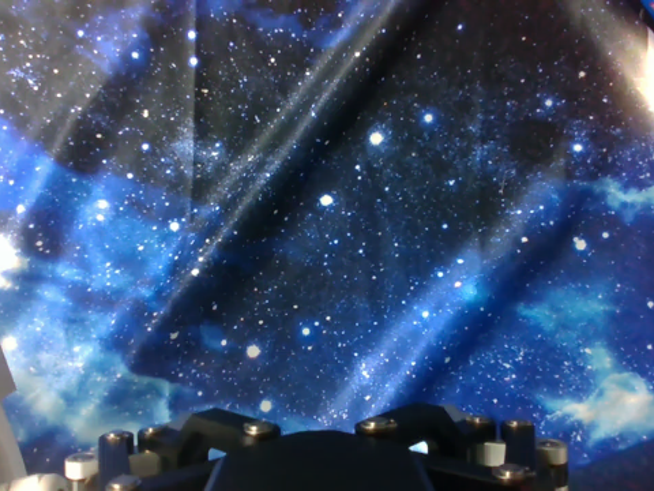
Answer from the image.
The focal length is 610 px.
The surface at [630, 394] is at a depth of 43 cm.
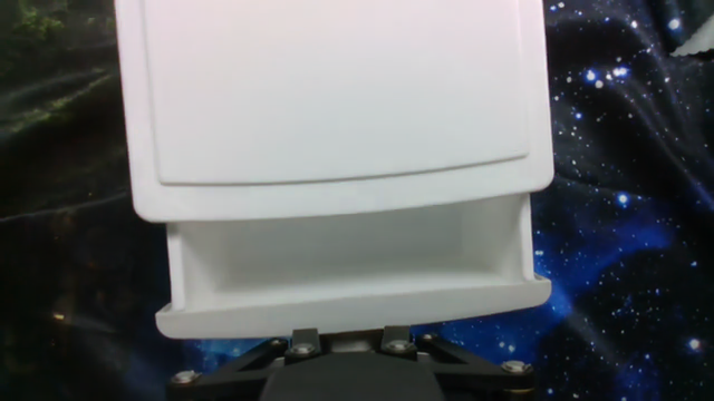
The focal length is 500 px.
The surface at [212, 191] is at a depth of 18 cm.
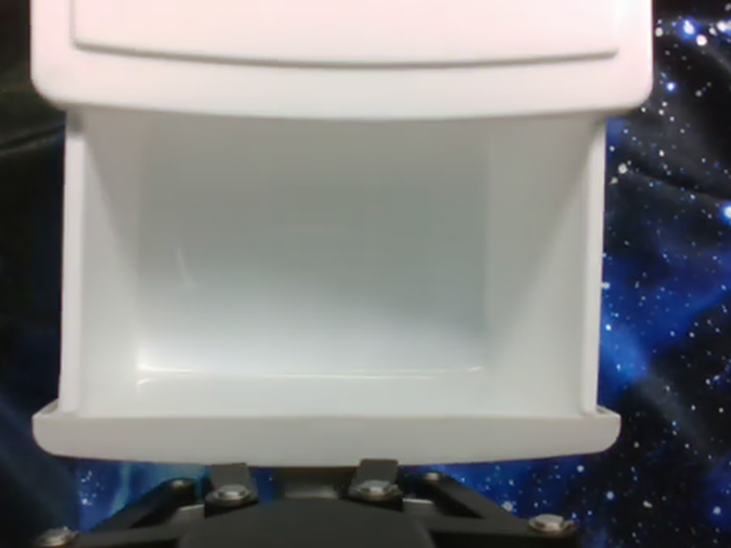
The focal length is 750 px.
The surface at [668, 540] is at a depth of 43 cm.
